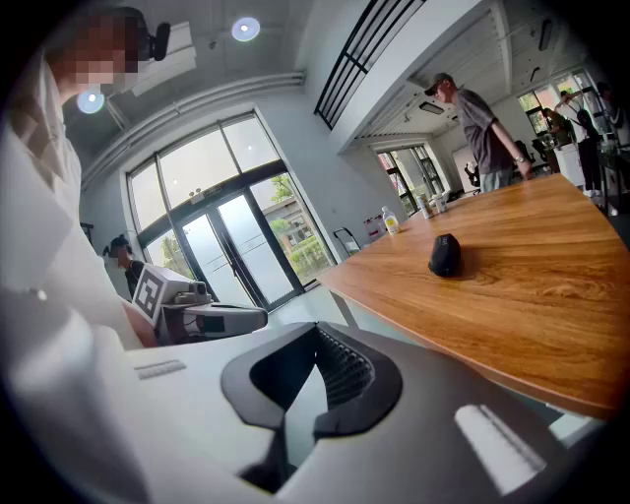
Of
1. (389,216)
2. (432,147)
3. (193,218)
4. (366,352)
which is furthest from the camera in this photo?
(432,147)

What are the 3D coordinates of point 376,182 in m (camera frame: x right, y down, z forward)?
(1.282, -1.431, 2.898)

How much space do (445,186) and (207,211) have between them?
21.404 feet

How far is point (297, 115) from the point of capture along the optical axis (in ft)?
8.01

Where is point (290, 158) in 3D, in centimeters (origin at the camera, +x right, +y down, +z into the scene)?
(-46.2, -166.2, 246.9)

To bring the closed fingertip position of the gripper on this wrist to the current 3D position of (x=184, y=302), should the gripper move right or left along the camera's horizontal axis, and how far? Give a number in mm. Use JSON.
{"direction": "left", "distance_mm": 160}

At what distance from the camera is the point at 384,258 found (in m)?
0.55

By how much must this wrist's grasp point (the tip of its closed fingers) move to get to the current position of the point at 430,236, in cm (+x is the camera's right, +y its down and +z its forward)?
(43.4, -10.2, 37.1)

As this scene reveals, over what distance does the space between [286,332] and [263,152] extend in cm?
334.1

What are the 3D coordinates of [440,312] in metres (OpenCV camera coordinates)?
(0.203, 0.102, 0.192)

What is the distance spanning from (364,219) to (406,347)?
2.93 metres

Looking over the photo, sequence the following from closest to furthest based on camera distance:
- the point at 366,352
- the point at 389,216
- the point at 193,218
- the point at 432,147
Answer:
the point at 366,352
the point at 389,216
the point at 193,218
the point at 432,147

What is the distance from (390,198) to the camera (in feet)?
9.78

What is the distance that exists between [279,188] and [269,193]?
0.21 m

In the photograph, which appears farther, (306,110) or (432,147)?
(432,147)

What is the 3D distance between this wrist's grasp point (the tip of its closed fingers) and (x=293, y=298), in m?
2.77

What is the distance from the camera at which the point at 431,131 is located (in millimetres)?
3009

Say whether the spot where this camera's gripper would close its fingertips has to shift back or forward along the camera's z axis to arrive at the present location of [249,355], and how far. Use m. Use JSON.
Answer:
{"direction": "back", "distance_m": 0.050}

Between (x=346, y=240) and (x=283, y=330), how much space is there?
249.6cm

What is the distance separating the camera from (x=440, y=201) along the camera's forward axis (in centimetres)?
67.9

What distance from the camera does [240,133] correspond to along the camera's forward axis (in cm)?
242.4

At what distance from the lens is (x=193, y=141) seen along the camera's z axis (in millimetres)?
2142

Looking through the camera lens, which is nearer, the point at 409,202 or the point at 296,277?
the point at 296,277

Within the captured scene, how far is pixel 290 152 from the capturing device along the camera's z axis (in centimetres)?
246.2

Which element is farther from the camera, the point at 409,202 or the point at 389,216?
the point at 409,202

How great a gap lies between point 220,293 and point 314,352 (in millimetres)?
2921

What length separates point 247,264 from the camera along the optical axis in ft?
8.29
